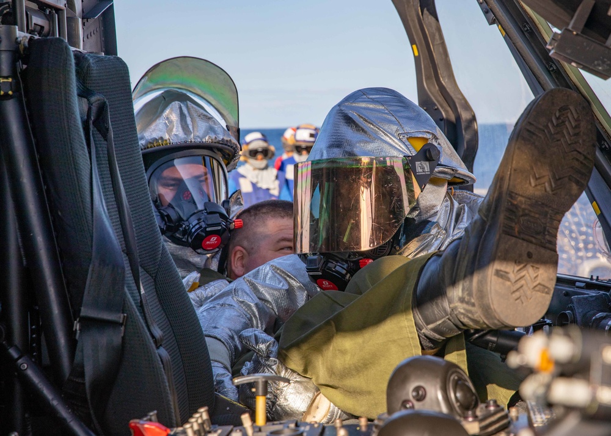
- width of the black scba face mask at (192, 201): 16 cm
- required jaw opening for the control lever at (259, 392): 6 cm
